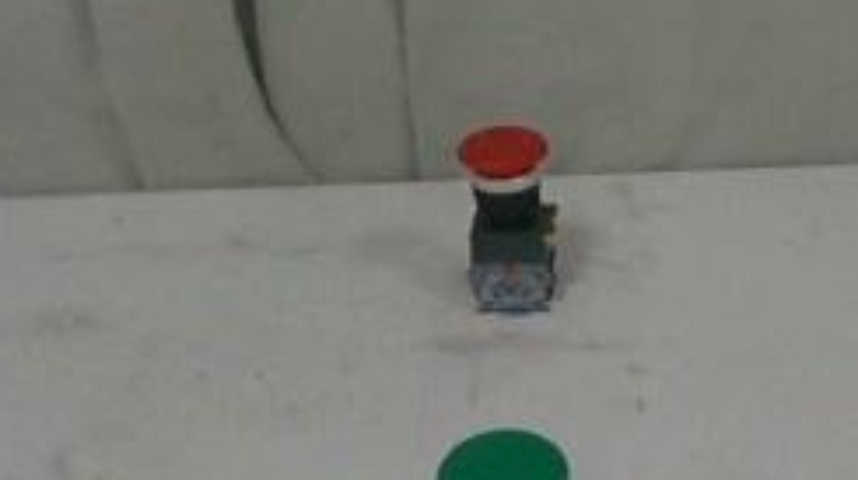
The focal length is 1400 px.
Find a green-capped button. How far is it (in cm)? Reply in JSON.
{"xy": [506, 474], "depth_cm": 39.7}
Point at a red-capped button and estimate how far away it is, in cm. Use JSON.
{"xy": [499, 155], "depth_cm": 58.0}
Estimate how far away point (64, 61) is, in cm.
66.5
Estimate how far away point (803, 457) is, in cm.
52.2
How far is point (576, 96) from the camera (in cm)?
68.8
